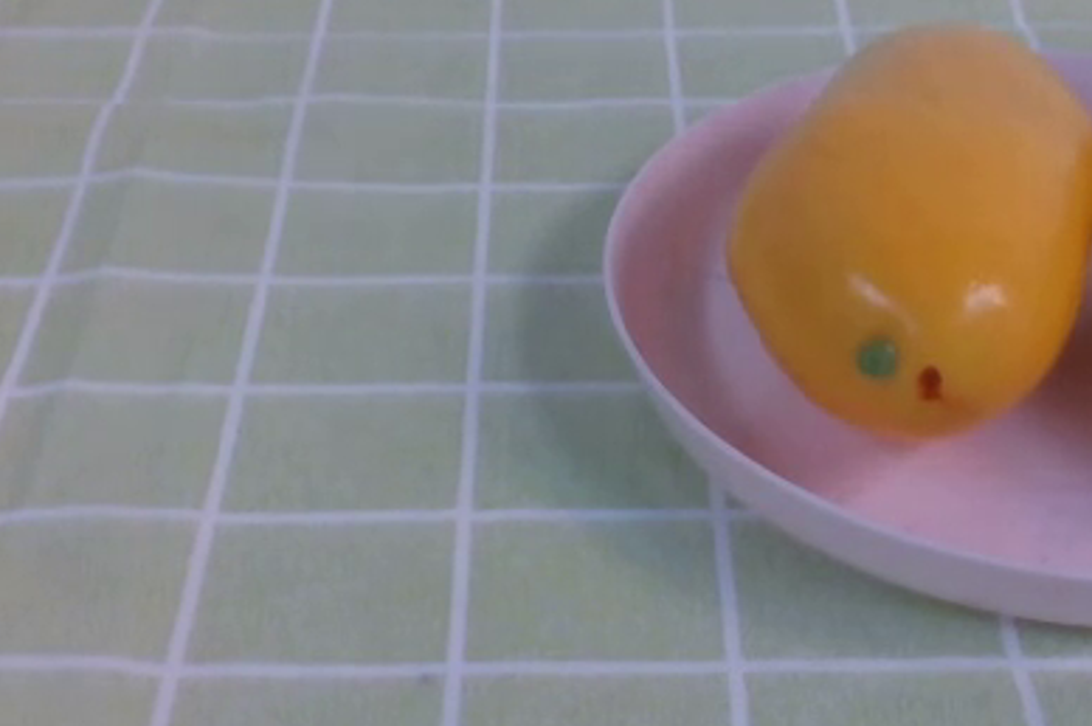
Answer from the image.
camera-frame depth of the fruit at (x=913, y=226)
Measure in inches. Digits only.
11.5
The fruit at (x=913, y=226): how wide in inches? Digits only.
2.5
